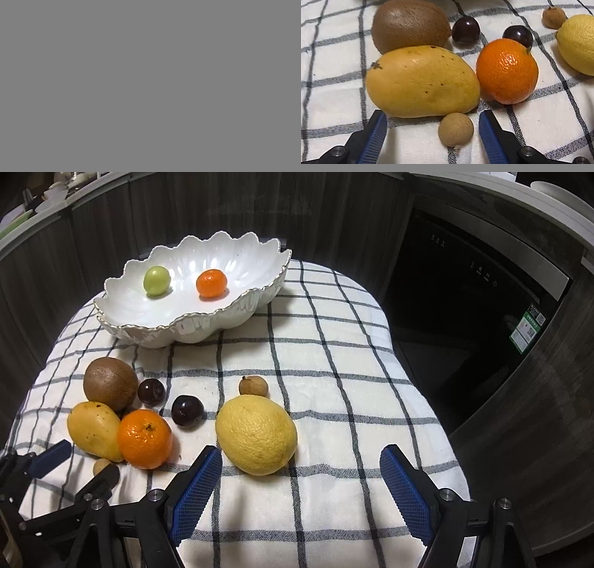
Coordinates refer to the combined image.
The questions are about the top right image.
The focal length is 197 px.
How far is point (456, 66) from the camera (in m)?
0.12
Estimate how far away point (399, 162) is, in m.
0.12
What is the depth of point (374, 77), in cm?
12.0
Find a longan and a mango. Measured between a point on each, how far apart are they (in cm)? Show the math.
Longan: pixel (456, 129), depth ~ 11.6 cm
Mango: pixel (422, 82), depth ~ 11.8 cm
Offset across the image ~ 3.6 cm
Depth offset = 11.8 - 11.6 = 0.2 cm
Distance = sqrt(offset across the image**2 + depth offset**2) = sqrt(3.6**2 + 0.2**2) = 3.6 cm
